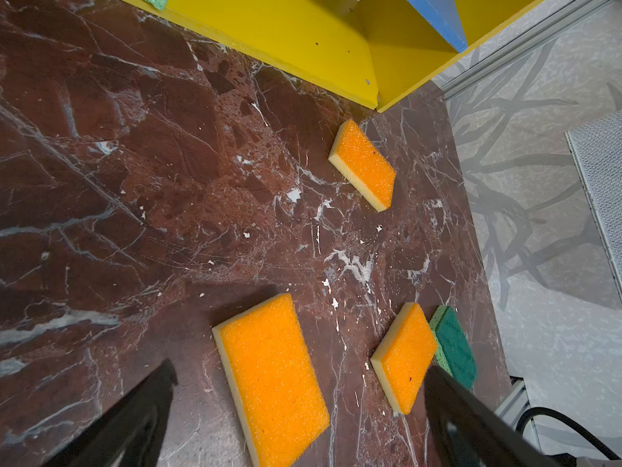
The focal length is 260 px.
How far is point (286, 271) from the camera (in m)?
0.268
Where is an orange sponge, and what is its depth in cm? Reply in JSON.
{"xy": [272, 380], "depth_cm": 21.3}
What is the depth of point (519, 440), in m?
0.062
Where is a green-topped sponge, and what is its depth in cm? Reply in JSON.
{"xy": [453, 354], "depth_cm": 40.1}
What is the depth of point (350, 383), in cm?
28.8
